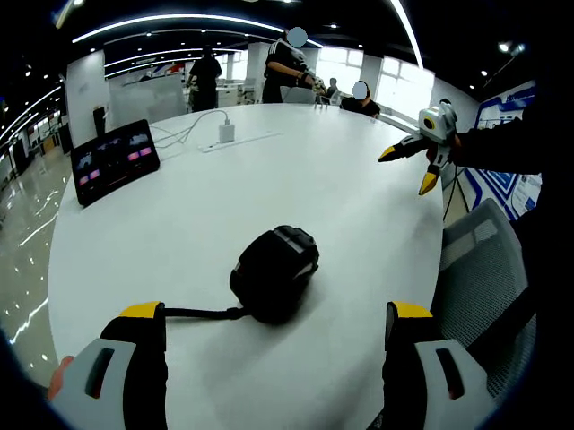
Along the camera's viewing axis, the point at x=153, y=104 is 72.2 centimetres out.
distance from the point at x=341, y=63 to the point at x=153, y=104 is roughly 590.9 centimetres
Of the point at x=416, y=318 and the point at x=388, y=240, the lower depth value goes to the point at x=416, y=318.
The real-world distance between the point at x=155, y=225 and the point at x=151, y=313 is approximately 22.5 centimetres.
The point at x=151, y=313 is at a depth of 7.4 centimetres.
The camera's distance to the point at x=341, y=63 comes out to 416.0 centimetres.
Between the point at x=202, y=331 and the point at x=155, y=225, the greater distance from the camera belongs to the point at x=155, y=225.
